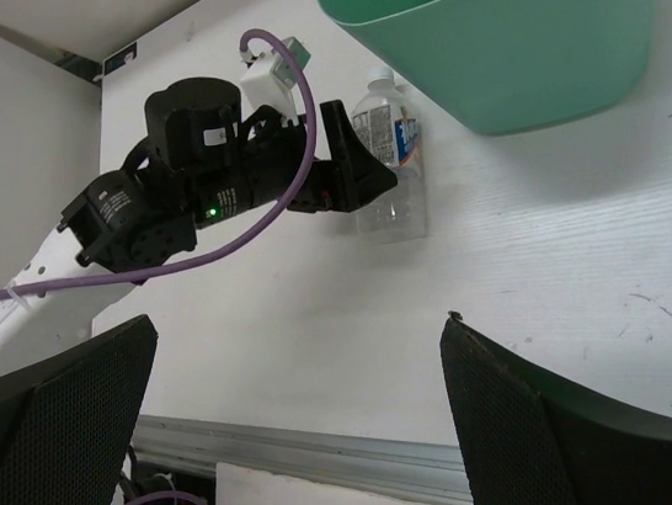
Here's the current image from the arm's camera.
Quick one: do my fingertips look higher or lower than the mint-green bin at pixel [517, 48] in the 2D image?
lower
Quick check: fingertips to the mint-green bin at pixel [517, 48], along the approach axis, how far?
24.8 cm
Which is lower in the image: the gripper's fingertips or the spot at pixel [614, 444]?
the spot at pixel [614, 444]
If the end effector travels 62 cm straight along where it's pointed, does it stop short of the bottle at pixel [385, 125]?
nope
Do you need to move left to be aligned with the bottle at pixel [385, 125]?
nope
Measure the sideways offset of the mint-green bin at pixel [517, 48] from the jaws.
right by 14.4 cm
